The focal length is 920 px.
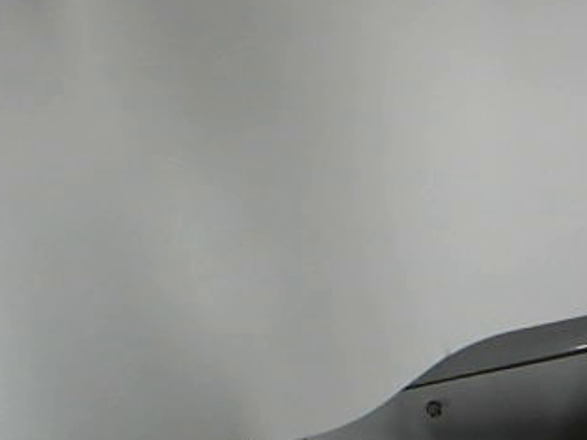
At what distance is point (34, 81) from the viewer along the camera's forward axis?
0.696 feet

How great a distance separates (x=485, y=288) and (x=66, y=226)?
117mm

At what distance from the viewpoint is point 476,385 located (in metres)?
0.505

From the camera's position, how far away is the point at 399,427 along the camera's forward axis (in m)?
0.516

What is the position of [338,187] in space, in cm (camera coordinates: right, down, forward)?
(1.2, -0.8, 23.8)

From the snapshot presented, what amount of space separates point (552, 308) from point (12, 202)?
0.153 metres

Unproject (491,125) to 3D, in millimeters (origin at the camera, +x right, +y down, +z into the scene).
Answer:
(51, -24, 235)

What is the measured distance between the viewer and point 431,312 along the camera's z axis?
265 mm

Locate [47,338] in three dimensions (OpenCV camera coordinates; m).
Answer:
(-0.066, 0.031, 0.251)

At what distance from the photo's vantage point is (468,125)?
0.234m

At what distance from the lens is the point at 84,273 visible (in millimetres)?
242

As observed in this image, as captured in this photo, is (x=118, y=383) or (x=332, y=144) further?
(x=118, y=383)

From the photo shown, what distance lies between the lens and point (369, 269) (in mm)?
254

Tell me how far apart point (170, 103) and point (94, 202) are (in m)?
0.033

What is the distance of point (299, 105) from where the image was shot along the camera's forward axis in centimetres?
22.4

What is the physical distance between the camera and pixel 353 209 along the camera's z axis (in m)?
0.243

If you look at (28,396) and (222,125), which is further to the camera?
(28,396)

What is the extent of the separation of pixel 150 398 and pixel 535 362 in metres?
0.291

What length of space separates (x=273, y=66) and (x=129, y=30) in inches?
1.37
